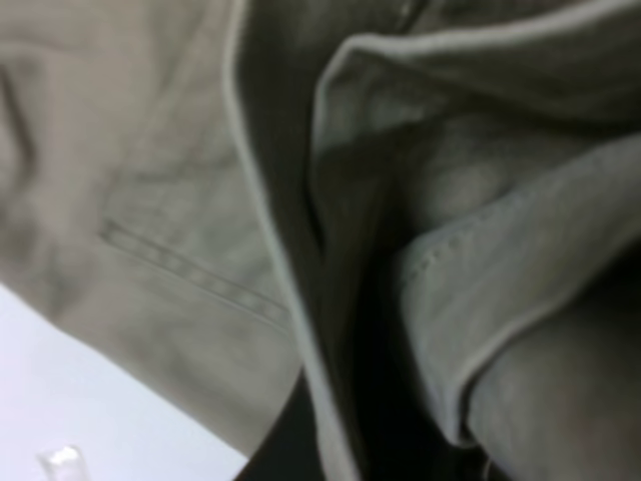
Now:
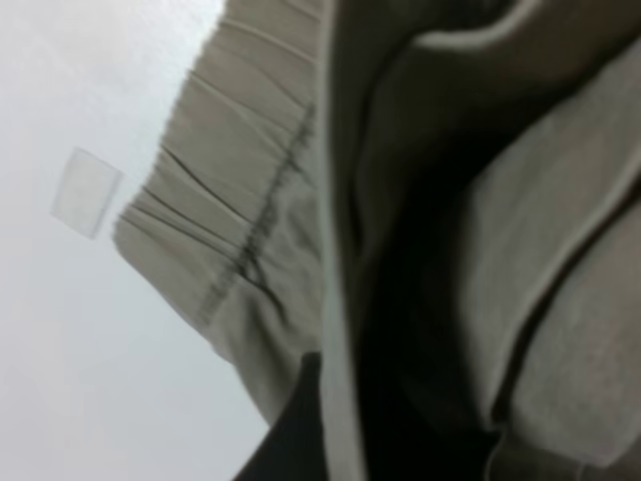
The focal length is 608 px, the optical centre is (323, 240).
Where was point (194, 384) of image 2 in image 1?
out of view
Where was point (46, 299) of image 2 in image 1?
out of view
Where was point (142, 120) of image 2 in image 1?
out of view
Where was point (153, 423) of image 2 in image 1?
out of view
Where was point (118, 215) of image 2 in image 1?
out of view
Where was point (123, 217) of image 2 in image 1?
out of view
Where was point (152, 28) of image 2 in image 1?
out of view
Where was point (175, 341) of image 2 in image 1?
out of view
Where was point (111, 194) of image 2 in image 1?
out of view
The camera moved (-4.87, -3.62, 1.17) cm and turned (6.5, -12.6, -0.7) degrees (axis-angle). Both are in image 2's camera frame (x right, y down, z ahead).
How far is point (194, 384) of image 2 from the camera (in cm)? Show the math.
Match in image 1: out of view, so can't triangulate
Estimated depth: about 21.6 cm
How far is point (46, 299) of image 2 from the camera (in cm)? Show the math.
Match in image 1: out of view, so can't triangulate
Estimated depth: about 22.7 cm
